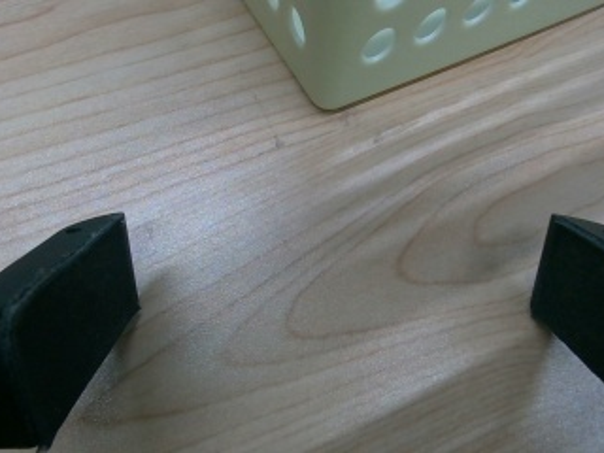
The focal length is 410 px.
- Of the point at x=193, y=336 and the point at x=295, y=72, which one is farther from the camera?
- the point at x=295, y=72
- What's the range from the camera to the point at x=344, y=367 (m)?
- 0.092 m
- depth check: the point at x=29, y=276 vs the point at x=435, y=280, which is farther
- the point at x=435, y=280
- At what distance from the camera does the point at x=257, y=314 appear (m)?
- 0.096 m
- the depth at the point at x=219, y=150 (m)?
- 0.114 m
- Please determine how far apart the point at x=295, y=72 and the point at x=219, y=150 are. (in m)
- 0.032 m
